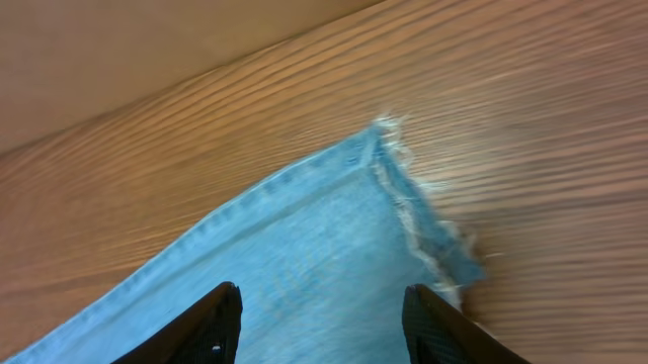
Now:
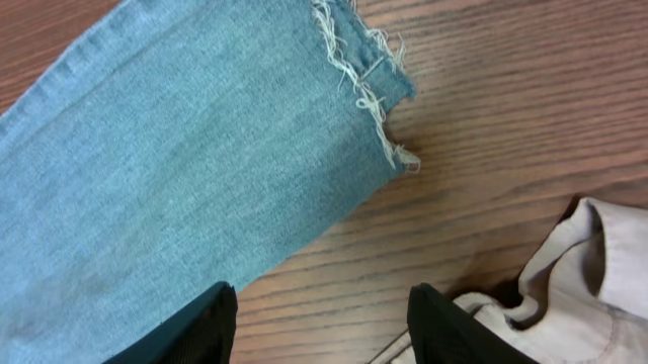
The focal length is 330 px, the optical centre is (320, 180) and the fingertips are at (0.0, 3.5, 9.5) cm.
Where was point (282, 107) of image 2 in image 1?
[371, 279]
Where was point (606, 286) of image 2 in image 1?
out of view
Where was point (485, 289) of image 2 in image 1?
out of view
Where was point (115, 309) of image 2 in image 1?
out of view
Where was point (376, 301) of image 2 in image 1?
out of view
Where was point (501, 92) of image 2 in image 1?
[567, 278]
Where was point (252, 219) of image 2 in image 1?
out of view
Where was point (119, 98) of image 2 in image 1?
[239, 257]
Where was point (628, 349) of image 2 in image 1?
out of view
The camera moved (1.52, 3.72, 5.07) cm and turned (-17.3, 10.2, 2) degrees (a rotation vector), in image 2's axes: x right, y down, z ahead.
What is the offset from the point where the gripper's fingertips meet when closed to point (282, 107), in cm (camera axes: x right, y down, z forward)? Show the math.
Same point in image 1: (371, 279)
Lens distortion: small
With the camera's turn undone = (371, 279) rotated by (17.3, -10.2, -2) degrees = (312, 175)
Disparity in y = 175 - 107 = 68 px
Pixels from centre = 175 - 180 = -5 px
Depth = (focal length × move down - pixels from centre × move ahead) / disparity = (330 × 3.72 - (-5) × 5.07) / 68 = (1227.6 - (-25.35)) / 68 = 1252.95 / 68 = 18.4 cm
Right of the camera = (x - centre x) × depth / focal length = (282 - 320) × 18.4 / 330 = -2.1 cm
Down from the camera = (y - centre y) × depth / focal length = (107 - 180) × 18.4 / 330 = -4.1 cm
From the fingertips = (right, down, depth) - fingertips = (-2.1, -4.1, 18.4) - (0.0, 3.5, 9.5) = (-2.1, -7.6, 8.9) cm
Between the fingers? no
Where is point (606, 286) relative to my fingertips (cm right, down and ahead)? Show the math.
Same point in image 1: out of view, so can't triangulate
Depth ≈ 14.4 cm
Right of the camera ≈ 12.7 cm
Down from the camera ≈ 4.7 cm
From the fingertips = (right, down, depth) - fingertips = (12.7, 4.7, 14.4) - (0.0, 3.5, 9.5) = (12.7, 1.2, 4.9) cm
Between the fingers? no
